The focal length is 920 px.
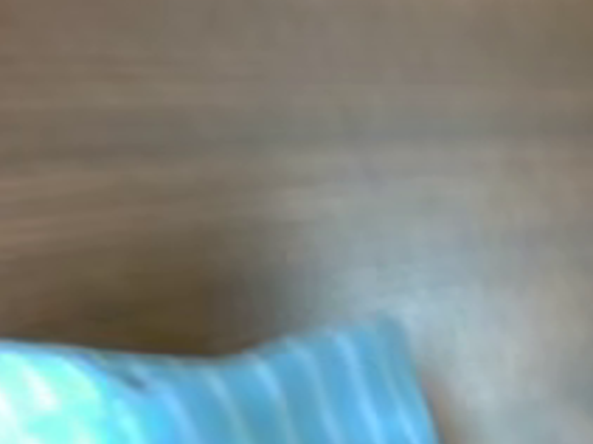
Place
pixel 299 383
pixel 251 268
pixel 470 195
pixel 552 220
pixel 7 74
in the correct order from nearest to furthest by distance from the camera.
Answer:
1. pixel 299 383
2. pixel 7 74
3. pixel 251 268
4. pixel 470 195
5. pixel 552 220

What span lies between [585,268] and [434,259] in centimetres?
8.0

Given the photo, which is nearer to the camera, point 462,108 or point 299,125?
point 299,125

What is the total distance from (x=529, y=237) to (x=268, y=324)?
11.9 centimetres

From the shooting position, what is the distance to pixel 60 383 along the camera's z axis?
0.182m

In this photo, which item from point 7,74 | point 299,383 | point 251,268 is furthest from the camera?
point 251,268

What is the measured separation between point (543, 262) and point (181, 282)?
0.147m

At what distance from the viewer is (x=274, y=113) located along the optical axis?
0.924 feet

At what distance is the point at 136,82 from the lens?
0.851ft

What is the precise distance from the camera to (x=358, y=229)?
0.947 ft

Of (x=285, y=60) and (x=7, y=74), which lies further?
(x=285, y=60)

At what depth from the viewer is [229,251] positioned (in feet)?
0.859

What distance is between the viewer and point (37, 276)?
23.2 cm

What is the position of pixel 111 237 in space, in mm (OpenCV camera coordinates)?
(-46, 5, 245)

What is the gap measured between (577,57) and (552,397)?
0.144m

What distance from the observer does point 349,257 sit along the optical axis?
0.932 feet

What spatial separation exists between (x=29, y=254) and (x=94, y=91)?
0.047 meters

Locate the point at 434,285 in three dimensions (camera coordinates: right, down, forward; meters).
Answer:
(0.046, 0.021, 0.300)

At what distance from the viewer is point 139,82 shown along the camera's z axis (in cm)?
26.0

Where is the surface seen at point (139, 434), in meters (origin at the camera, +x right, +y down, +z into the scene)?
(-0.031, 0.043, 0.188)

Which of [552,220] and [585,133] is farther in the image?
[585,133]

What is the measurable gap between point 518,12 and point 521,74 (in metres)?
0.026

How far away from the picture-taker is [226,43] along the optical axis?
0.278m
